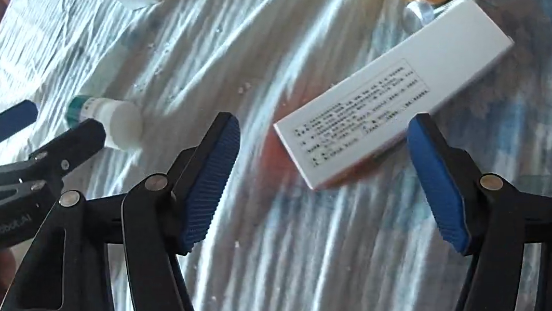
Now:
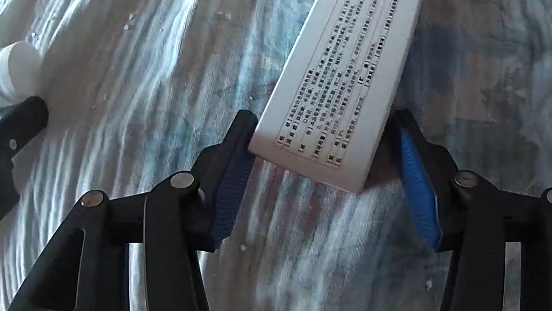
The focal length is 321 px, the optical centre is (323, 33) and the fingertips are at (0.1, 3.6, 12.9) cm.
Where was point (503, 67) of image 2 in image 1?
out of view
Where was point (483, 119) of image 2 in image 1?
[538, 174]
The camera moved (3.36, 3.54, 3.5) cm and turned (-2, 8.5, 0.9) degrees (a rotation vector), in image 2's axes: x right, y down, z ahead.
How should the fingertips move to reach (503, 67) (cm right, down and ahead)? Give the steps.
In image 1: out of view, so can't triangulate
Depth: about 12.9 cm
Right of the camera: about 8.2 cm
Down from the camera: about 1.5 cm
Offset = (right, down, depth) - fingertips = (8.2, 1.5, 12.9) - (0.1, 3.6, 12.9) = (8.1, -2.1, 0.0) cm
Between the fingers? no
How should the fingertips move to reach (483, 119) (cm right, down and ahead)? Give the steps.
In image 1: (538, 174)
Lens distortion: too large to triangulate
Depth: about 11.9 cm
Right of the camera: about 6.7 cm
Down from the camera: about 3.6 cm
Offset = (right, down, depth) - fingertips = (6.7, 3.6, 11.9) - (0.1, 3.6, 12.9) = (6.6, 0.0, -1.0) cm
Between the fingers? no
